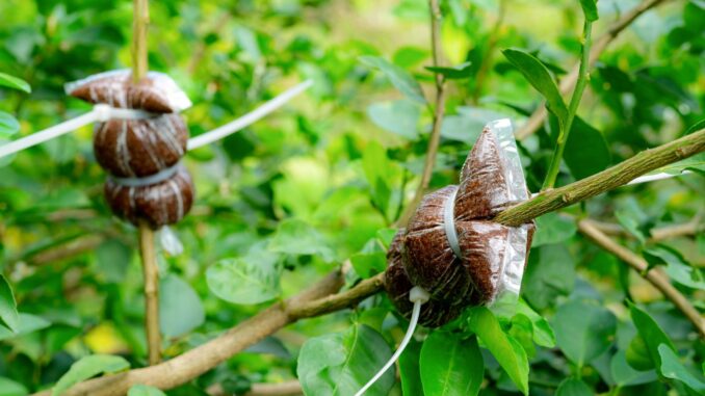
what is distance between the brown soil ball at <140, 144> and the tied plastic wrap at <468, 232>
No need to be exact. -> 21 centimeters
Who is nearer to the camera, the brown soil ball at <140, 144> or the tied plastic wrap at <468, 232>? -> the tied plastic wrap
what is distance of the surface at <138, 200> to the camera
No need to be exact. -> 62 centimeters
What distance separates the white cable tie at <247, 117> from the camera? No need to be exact. -> 65 centimeters
